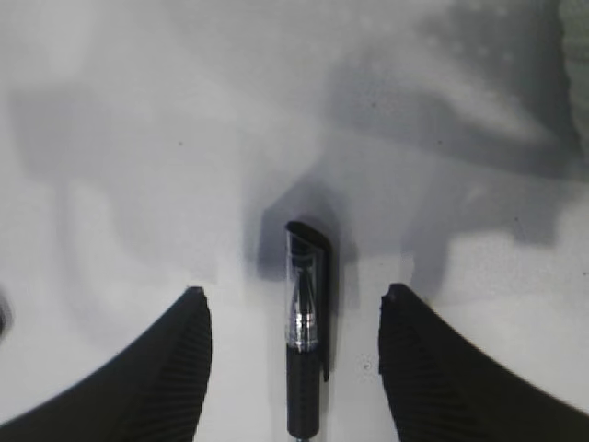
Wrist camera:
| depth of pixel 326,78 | 12.0 centimetres |
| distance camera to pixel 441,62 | 11.4 centimetres |
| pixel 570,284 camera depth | 12.2 centimetres |
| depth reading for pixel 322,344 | 13.5 centimetres |
